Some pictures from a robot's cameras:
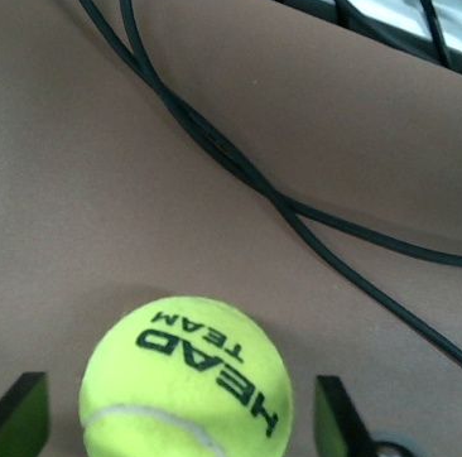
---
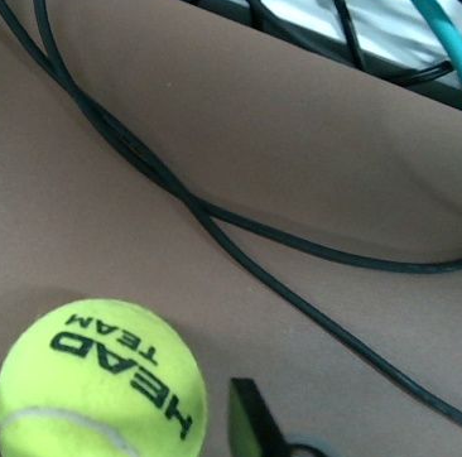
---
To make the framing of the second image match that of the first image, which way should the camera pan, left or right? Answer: left
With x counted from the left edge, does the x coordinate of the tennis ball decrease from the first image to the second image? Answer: yes
